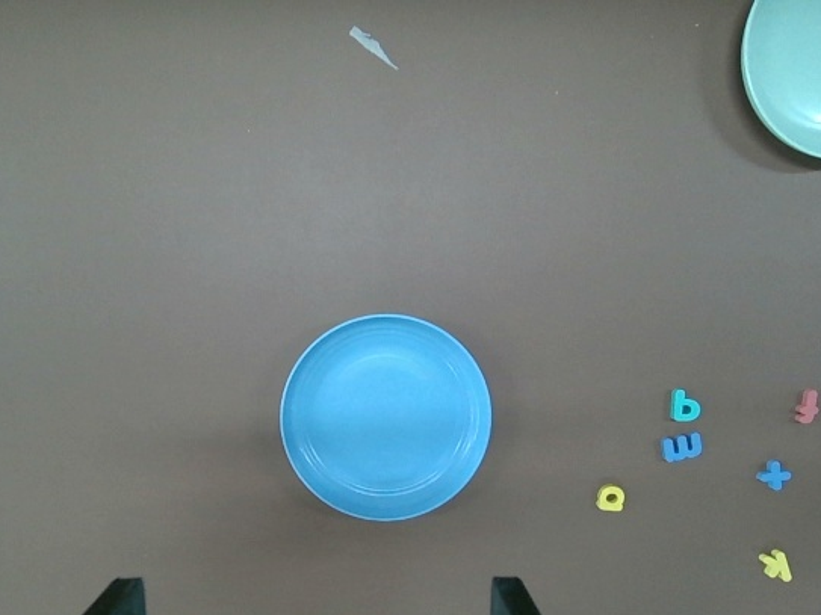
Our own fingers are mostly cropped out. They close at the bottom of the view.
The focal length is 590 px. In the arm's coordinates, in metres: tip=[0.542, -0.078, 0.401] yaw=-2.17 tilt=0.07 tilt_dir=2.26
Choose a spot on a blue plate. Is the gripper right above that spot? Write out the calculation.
Blue plate: at (387, 396)
Going straight down, the gripper lands at: (354, 370)
Error right in the image ≈ 0.032 m
Error up in the image ≈ -0.025 m
Image right, in the arm's axes = (cos(yaw), sin(yaw)) = (cos(-2.17), sin(-2.17)) = (-0.564, -0.826)
Image up, in the arm's axes = (-sin(yaw), cos(yaw)) = (0.826, -0.564)
Move = error right · image right + error up · image up = 0.032 · (-0.564, -0.826) + (-0.025) · (0.826, -0.564) = (-0.039, -0.012) m
New position = tip + move = (0.542, -0.078) + (-0.039, -0.012) = (0.503, -0.090) m
Distance to move = √((-0.039)² + (-0.012)²) = 0.041 m
Lined up (within 0.02 m)? 0.041 ≥ 0.02, so no
